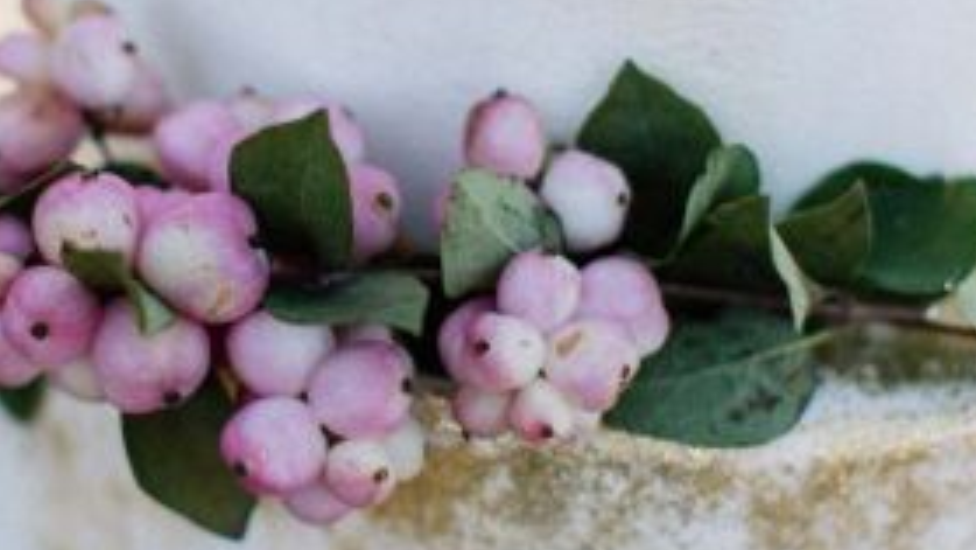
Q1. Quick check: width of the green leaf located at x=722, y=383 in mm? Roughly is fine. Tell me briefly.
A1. 15 millimetres, roughly.

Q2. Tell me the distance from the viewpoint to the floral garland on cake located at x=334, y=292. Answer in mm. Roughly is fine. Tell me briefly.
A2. I'd estimate 536 millimetres.

